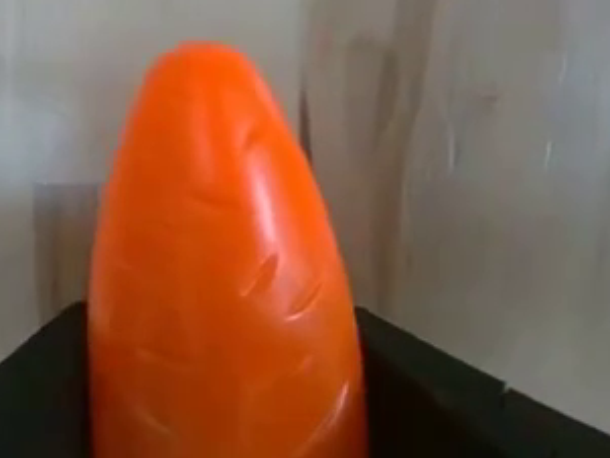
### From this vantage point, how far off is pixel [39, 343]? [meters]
Around 0.082 meters

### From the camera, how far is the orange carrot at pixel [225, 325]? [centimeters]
Around 7.7 centimeters

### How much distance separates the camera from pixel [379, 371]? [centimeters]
Around 9.2 centimeters

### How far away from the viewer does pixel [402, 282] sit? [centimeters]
Around 11.5 centimeters

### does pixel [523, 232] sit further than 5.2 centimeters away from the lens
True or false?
True

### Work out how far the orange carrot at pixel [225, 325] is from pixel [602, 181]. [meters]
Around 0.074 meters

